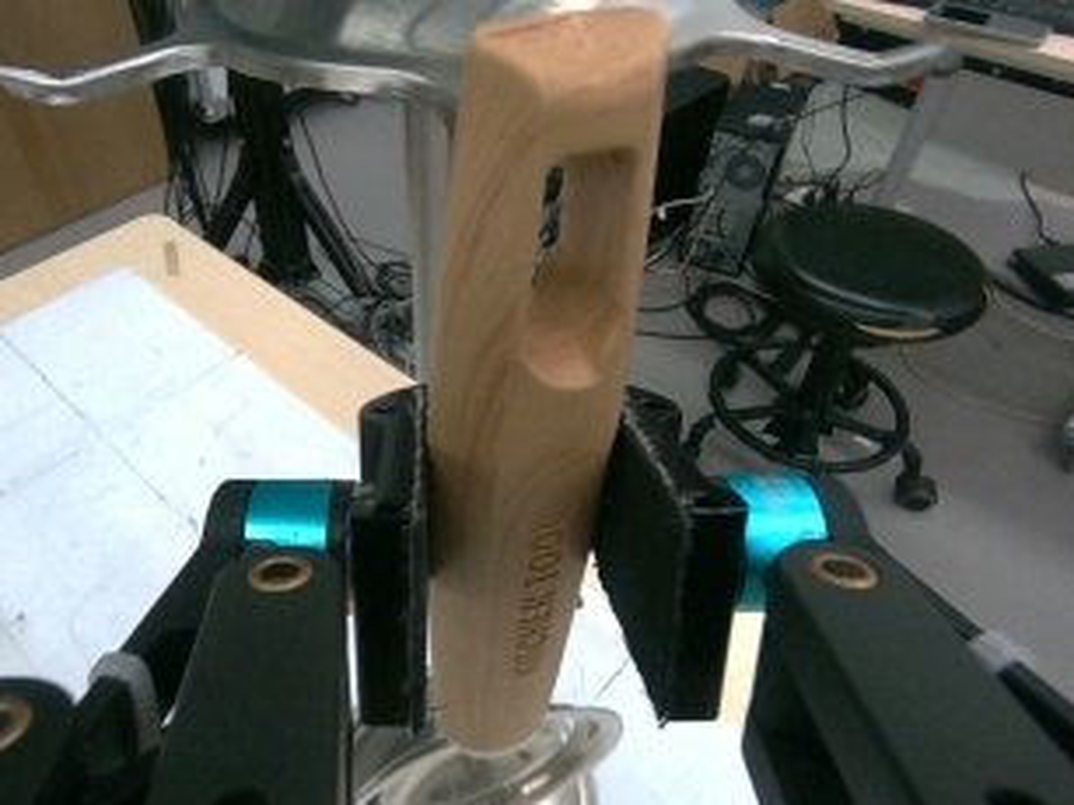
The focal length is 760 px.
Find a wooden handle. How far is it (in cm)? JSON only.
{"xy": [564, 75], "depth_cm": 6.6}
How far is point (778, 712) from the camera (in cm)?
7.2
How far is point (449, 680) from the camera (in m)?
0.12
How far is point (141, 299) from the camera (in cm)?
70.7
